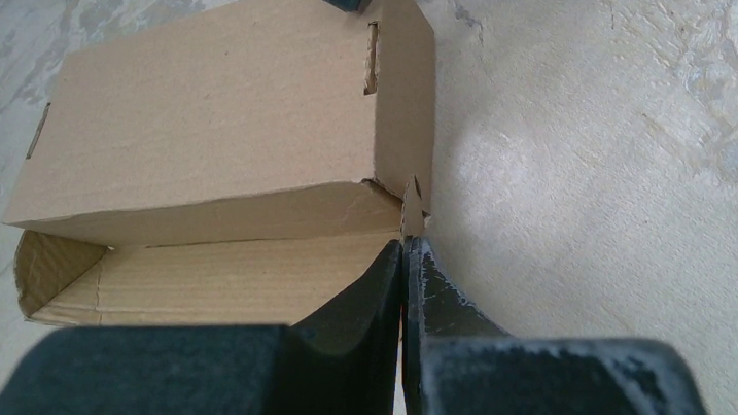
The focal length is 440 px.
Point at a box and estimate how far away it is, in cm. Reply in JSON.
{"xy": [232, 147], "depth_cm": 16.0}
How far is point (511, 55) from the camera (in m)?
0.20
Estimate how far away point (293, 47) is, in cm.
16.8
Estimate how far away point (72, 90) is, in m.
0.21
